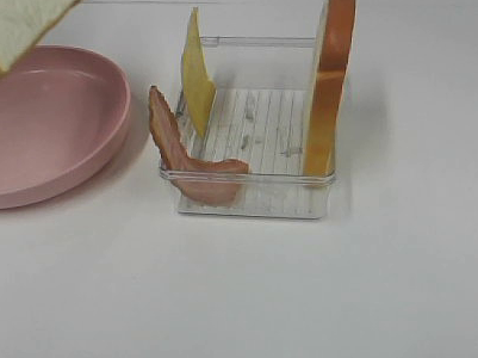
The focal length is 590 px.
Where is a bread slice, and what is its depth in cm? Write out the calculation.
Location: (336, 20)
Edges: (311, 83), (343, 87)
Size in the image = √((343 - 311)² + (87 - 83)²) = 32 px
True size ≈ 2.2 cm
Depth = focal length · true size / size in the image = 590 · 2.2 / 32 = 40.6 cm
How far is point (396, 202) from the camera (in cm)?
47.9
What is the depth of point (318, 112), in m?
0.437
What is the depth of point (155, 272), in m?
0.445
